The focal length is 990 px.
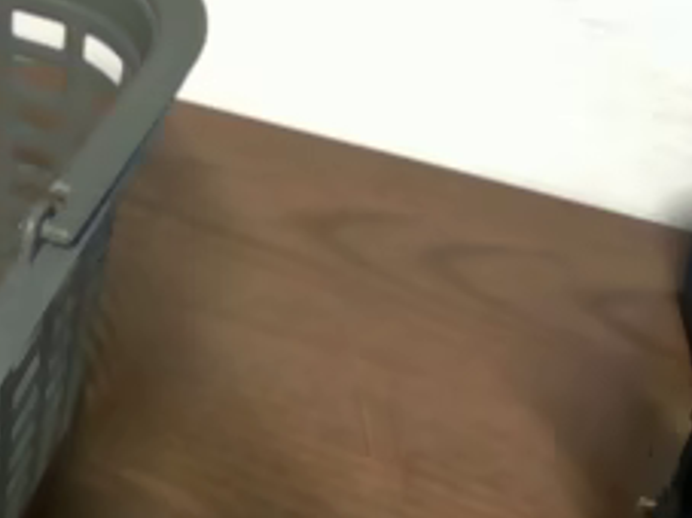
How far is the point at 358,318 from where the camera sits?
0.67 meters

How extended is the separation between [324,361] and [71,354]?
0.808 ft

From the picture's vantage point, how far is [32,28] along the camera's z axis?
44.4 centimetres

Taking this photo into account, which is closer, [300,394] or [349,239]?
[300,394]

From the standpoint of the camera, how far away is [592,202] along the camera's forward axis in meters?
0.80

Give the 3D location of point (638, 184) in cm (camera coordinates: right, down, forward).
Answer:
(20.9, -5.3, 77.9)

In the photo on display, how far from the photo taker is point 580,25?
0.70 meters

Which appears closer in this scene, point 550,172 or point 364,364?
point 364,364

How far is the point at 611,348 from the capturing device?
0.69 metres

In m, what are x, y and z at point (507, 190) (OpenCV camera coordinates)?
(0.117, -0.050, 0.786)

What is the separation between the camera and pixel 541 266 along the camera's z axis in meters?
0.74

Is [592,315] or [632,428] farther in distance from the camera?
[592,315]

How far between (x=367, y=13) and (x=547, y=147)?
0.17m

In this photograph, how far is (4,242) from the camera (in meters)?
0.51

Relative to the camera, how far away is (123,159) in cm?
31.9

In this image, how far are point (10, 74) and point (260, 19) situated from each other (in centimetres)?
31.9

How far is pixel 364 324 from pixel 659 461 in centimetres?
19.8

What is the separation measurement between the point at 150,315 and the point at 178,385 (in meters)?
0.06

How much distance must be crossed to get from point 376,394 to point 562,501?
124 mm

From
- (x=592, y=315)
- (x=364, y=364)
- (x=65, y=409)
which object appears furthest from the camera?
(x=592, y=315)

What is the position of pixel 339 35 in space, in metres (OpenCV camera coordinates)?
(-0.008, -0.160, 0.732)

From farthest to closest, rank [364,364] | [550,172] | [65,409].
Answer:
[550,172], [364,364], [65,409]

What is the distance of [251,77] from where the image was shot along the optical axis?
0.77 m
